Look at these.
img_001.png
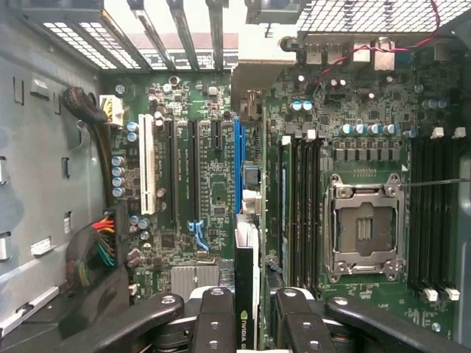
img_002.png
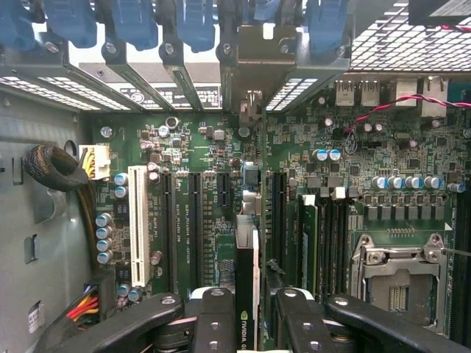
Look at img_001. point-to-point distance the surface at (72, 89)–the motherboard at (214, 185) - 13.2cm
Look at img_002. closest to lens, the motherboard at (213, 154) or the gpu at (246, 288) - the gpu
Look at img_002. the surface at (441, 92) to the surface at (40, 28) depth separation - 8.8cm
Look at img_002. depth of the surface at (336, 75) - 11.3cm
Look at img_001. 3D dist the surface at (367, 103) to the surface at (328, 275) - 16.2cm
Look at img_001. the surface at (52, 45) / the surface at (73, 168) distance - 8.3cm
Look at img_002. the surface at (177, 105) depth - 19.2cm
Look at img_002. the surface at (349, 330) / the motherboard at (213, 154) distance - 14.8cm
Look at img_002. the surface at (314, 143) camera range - 21.5cm
